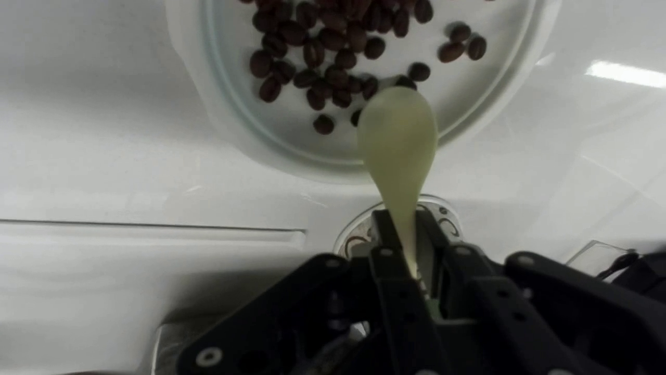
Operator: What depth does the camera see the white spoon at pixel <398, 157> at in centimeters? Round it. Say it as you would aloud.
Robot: seventeen centimetres
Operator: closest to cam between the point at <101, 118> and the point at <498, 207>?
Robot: the point at <101, 118>
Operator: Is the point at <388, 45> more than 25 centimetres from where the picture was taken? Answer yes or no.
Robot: no
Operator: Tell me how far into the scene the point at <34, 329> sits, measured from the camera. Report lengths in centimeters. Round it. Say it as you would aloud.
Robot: twenty-three centimetres
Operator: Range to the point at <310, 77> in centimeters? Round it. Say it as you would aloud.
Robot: sixteen centimetres
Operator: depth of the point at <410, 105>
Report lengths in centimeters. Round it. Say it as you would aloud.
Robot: seventeen centimetres
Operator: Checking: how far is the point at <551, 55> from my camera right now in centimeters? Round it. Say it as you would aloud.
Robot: eighteen centimetres
